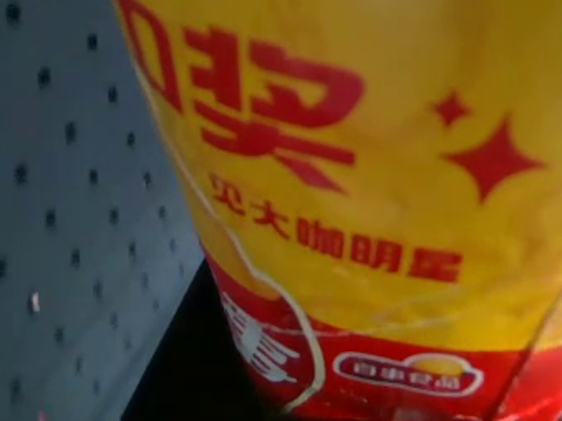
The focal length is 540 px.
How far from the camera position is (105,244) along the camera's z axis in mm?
257

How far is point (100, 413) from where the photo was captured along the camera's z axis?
29.0 cm

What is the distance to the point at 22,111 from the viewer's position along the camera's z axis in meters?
0.196

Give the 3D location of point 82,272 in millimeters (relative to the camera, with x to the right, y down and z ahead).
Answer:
(-83, 27, 249)

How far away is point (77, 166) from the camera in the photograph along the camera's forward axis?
227 mm

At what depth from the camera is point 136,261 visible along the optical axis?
282mm

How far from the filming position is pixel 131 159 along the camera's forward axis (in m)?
0.258

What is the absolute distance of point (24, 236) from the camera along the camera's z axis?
21.3 centimetres

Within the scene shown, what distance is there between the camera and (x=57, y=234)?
22.8 centimetres

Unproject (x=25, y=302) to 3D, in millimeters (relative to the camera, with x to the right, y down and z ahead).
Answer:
(-96, 35, 224)

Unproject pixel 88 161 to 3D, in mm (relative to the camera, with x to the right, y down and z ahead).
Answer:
(-76, -20, 232)

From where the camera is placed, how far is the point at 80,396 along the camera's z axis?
0.894ft

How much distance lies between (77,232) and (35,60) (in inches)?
2.89
